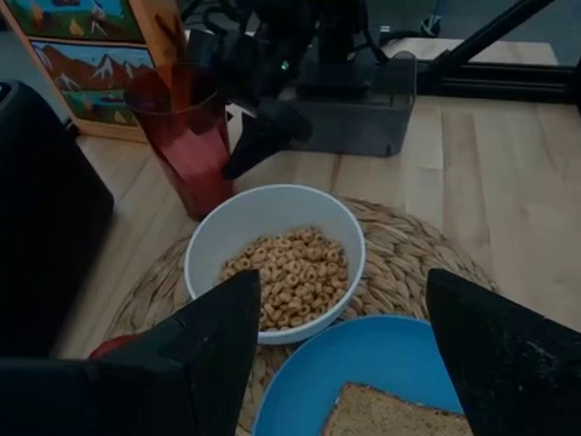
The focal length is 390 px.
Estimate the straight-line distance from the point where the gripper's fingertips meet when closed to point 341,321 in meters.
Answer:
0.272

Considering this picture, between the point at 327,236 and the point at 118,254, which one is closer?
the point at 327,236

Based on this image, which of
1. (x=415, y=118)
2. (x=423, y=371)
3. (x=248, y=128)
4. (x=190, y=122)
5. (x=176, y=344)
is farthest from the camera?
(x=415, y=118)

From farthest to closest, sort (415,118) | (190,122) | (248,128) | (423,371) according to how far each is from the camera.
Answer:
(415,118) → (248,128) → (190,122) → (423,371)

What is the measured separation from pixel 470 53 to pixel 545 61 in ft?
0.707

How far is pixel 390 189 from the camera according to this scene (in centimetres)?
48.1

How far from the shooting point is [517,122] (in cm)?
54.5

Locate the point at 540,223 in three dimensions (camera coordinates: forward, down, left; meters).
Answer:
(0.426, 0.006, -0.284)

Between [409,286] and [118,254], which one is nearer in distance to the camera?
[409,286]

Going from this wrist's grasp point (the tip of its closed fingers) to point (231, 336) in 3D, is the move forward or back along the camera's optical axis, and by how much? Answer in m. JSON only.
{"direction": "back", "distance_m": 0.029}

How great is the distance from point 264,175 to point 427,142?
23.0 centimetres

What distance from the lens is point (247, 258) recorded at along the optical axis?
1.238ft

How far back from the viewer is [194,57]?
0.389 m

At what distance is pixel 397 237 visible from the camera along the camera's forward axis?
0.424m

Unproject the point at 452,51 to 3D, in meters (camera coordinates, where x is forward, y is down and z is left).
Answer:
(0.553, -0.241, -0.234)

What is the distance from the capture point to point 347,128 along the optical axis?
488 mm

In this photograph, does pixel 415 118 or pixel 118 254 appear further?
pixel 415 118

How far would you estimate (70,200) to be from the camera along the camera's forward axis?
38.8cm

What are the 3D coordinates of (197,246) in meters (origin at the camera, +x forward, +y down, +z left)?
(0.356, 0.026, 0.082)

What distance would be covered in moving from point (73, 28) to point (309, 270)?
0.380 metres

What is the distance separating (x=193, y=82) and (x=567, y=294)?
0.430 meters

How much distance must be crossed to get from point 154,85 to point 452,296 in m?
0.391

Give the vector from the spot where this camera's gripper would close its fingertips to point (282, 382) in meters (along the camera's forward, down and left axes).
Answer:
(0.201, 0.110, 0.023)

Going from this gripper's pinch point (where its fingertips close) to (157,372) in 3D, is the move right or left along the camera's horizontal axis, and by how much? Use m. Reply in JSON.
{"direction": "left", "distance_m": 0.035}

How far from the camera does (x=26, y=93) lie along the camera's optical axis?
1.164ft

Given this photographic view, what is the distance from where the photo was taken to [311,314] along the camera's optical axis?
0.337 m

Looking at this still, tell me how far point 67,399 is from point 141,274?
42.3 centimetres
